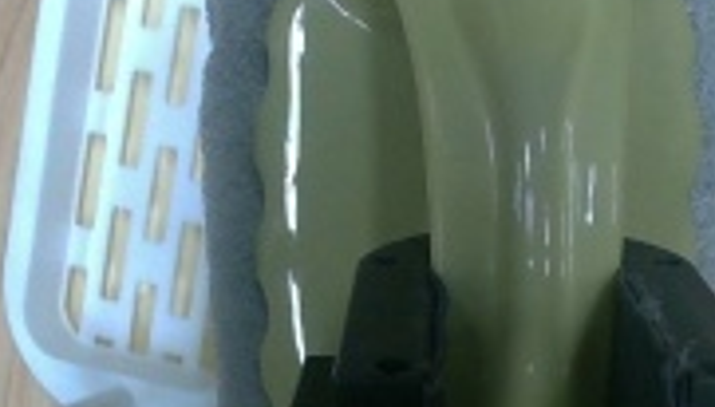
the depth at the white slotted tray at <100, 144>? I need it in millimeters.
209 millimeters
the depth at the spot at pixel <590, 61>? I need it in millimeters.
96 millimeters
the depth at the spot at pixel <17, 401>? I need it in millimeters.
230 millimeters
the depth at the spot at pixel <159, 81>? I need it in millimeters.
205 millimeters
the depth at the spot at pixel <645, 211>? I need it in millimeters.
115 millimeters
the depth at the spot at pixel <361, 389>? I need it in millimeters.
76 millimeters
